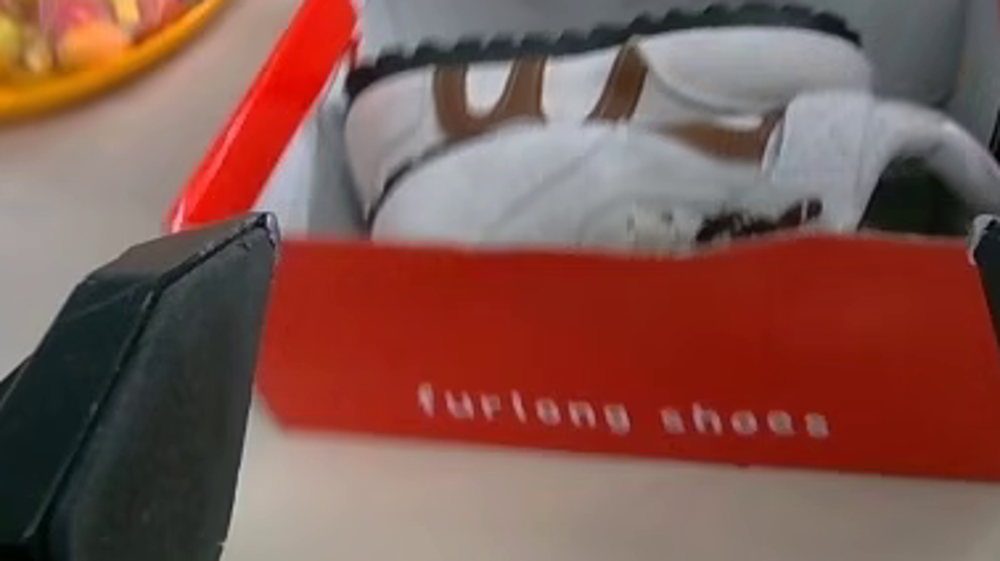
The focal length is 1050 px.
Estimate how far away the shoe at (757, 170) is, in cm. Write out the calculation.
Physical size ≈ 15.0 cm
Opposite edges: (377, 211), (982, 147)
Apparent size = sqrt((982 - 377)^2 + (211 - 147)^2) = 608 px
Depth = focal length * physical size / apparent size = 1050 * 15.0 / 608 = 25.9 cm
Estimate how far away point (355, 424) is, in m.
0.282
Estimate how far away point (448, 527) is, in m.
0.264
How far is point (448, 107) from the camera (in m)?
0.291
